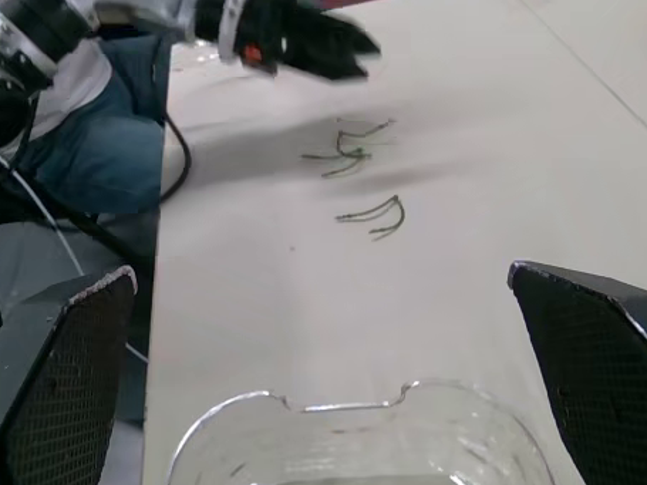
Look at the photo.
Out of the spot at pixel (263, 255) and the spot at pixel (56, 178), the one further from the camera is the spot at pixel (56, 178).
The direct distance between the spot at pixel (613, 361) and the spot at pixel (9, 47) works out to 43 cm.
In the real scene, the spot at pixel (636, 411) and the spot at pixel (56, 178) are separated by 96 cm, point to point.
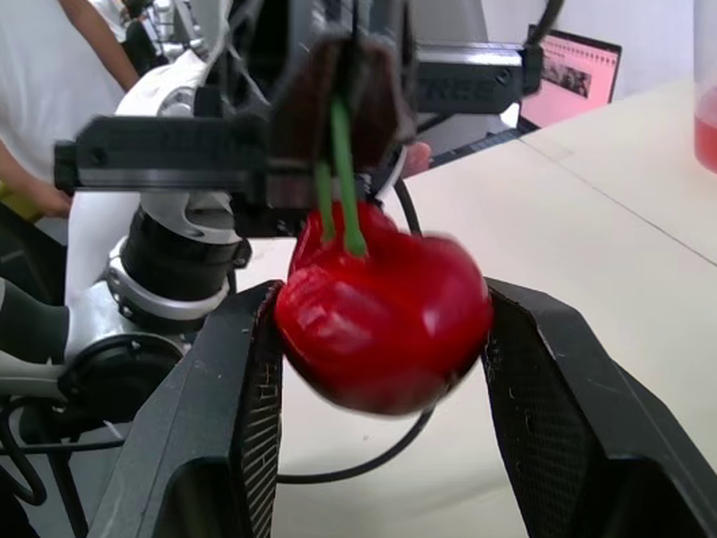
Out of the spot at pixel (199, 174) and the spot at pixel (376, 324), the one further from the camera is the spot at pixel (199, 174).
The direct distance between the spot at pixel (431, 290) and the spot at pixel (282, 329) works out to 2 cm.
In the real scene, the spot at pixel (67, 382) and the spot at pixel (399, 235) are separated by 25 cm, point to point.
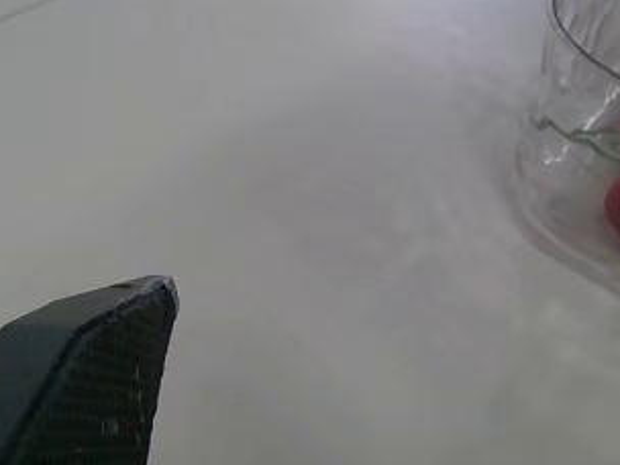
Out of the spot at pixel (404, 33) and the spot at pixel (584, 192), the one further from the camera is the spot at pixel (404, 33).
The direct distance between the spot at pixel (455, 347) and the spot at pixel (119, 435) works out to 16 cm.
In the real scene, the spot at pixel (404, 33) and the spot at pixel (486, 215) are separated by 11 cm, point to point.
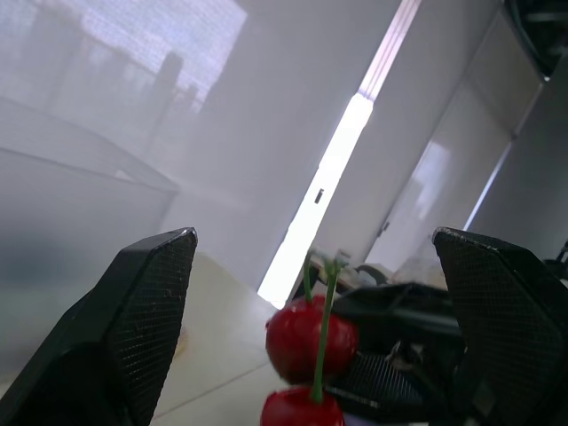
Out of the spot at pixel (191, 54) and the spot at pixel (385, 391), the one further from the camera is the spot at pixel (191, 54).
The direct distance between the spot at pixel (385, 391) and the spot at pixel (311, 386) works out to 3 cm.
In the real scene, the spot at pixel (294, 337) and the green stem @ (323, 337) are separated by 1 cm, point to point.
